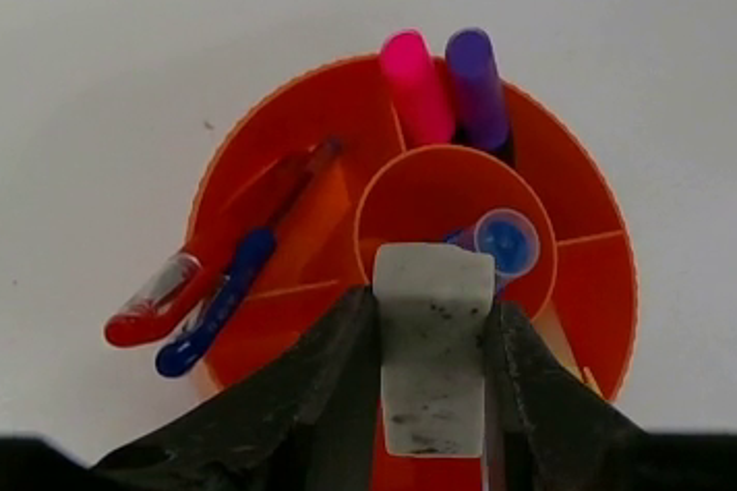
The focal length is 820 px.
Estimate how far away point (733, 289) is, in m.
0.414
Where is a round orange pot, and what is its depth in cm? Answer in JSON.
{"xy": [605, 291], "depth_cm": 28.5}
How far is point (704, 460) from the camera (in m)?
0.034
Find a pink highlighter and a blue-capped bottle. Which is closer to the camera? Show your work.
Pink highlighter: pixel (415, 90), depth ≈ 25.6 cm
Blue-capped bottle: pixel (506, 241), depth ≈ 19.6 cm
Depths: 19.6 < 25.6
Answer: blue-capped bottle
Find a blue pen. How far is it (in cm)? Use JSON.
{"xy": [216, 315], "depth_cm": 20.4}
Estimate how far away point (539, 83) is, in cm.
40.9
